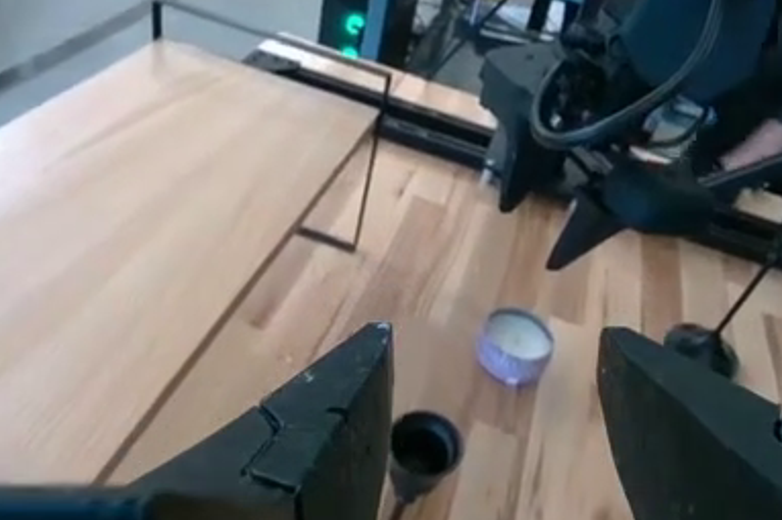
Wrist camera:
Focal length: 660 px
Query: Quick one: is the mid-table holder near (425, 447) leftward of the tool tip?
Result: Yes.
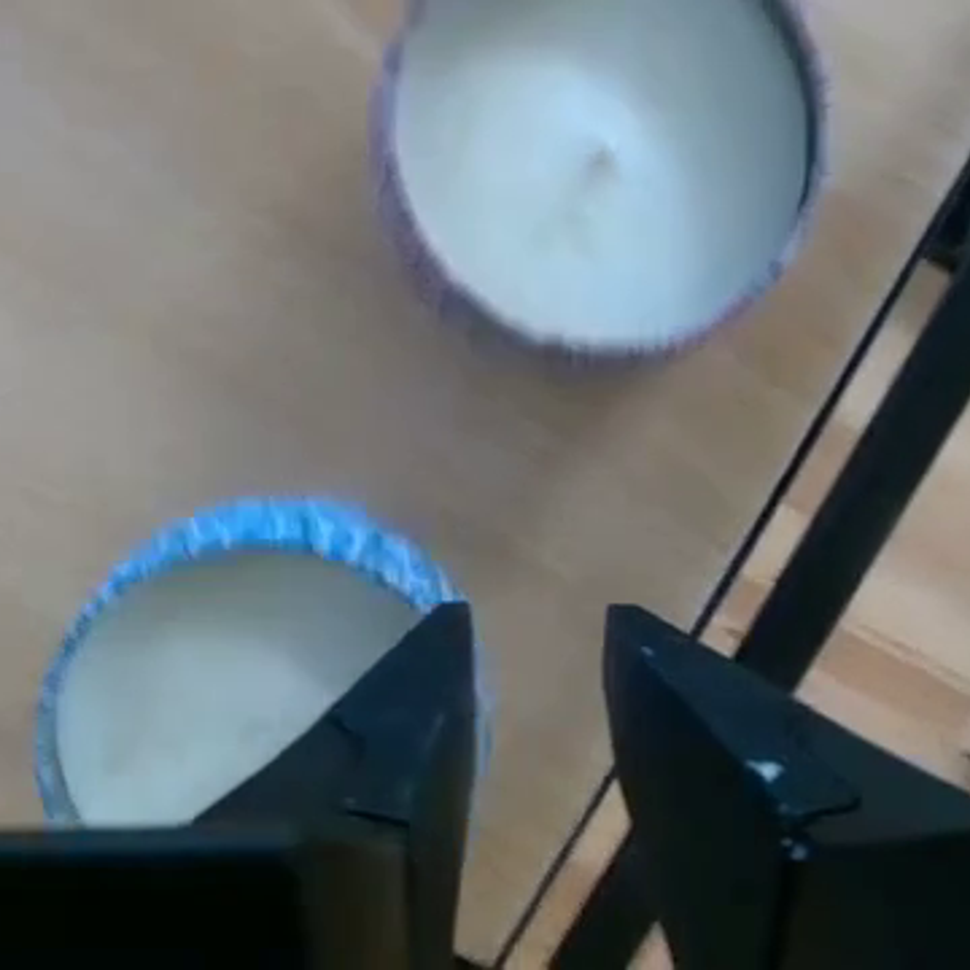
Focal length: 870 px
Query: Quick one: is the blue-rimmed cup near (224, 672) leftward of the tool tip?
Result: Yes.
